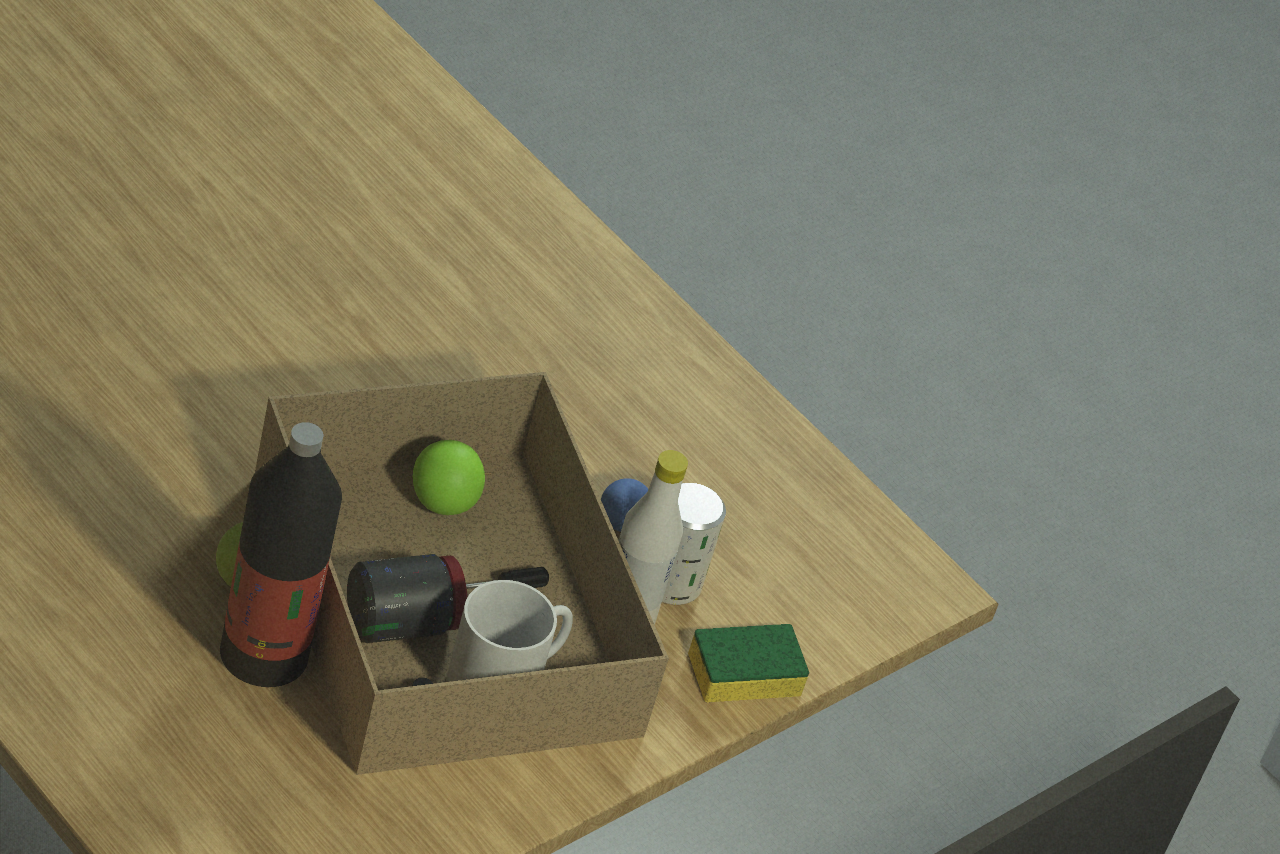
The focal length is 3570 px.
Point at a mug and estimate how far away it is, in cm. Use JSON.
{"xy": [506, 631], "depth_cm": 356.1}
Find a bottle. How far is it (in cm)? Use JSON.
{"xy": [655, 530], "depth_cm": 354.8}
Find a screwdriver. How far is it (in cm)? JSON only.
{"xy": [522, 576], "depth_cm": 365.0}
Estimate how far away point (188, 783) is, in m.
3.40
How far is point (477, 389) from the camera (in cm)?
371.0
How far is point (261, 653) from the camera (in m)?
3.47
